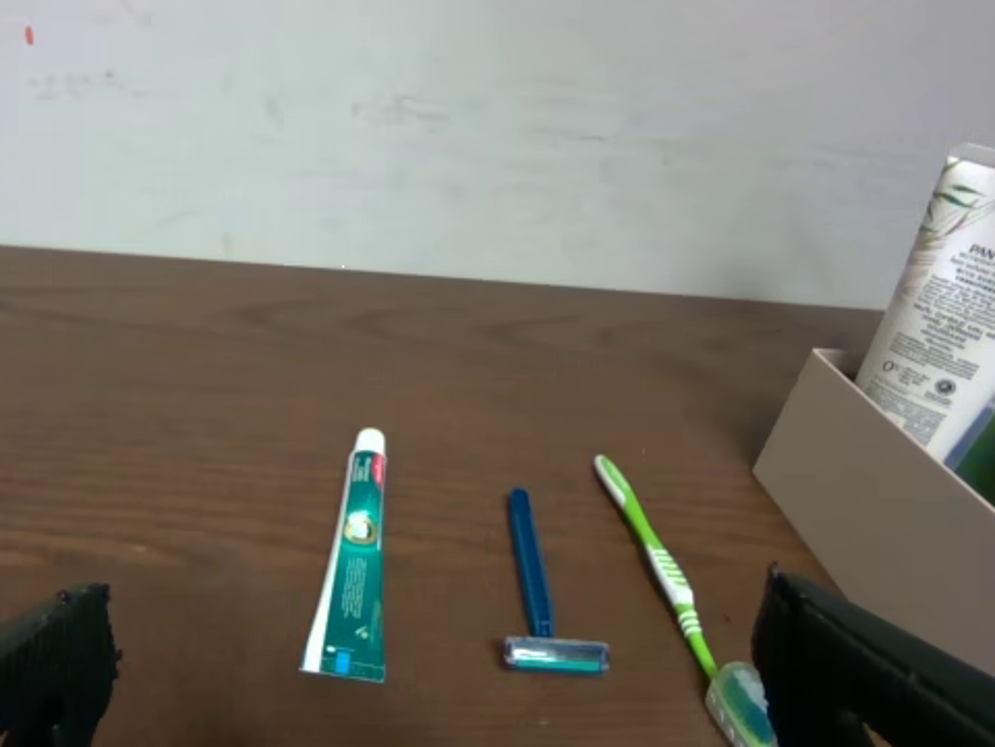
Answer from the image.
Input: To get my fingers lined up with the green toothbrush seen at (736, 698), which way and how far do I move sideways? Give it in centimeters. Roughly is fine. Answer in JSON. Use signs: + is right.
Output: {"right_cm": 13}
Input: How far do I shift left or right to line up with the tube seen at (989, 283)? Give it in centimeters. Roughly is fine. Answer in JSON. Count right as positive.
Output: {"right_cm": 25}
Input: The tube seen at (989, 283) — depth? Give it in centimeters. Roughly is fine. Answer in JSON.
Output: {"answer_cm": 30}
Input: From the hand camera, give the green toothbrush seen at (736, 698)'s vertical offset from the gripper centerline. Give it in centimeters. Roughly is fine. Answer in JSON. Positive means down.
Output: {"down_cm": 16}
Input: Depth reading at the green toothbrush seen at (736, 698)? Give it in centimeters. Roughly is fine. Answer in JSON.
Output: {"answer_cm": 26}
